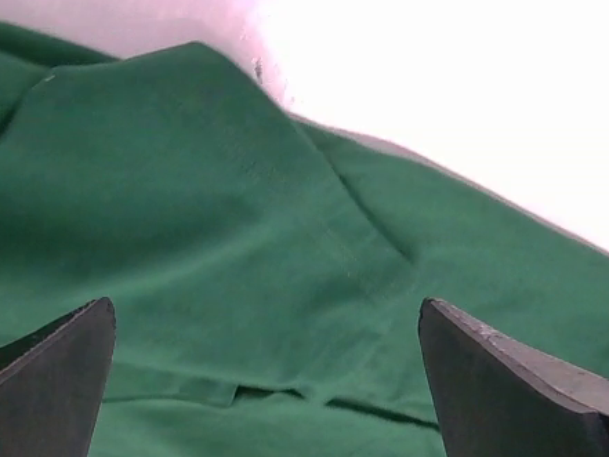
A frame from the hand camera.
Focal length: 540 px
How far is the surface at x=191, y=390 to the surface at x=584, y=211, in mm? Approximately 216 mm.
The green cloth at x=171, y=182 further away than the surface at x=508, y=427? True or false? True.
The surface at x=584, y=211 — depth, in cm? Approximately 28.5 cm.
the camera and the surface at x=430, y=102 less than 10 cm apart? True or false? False.
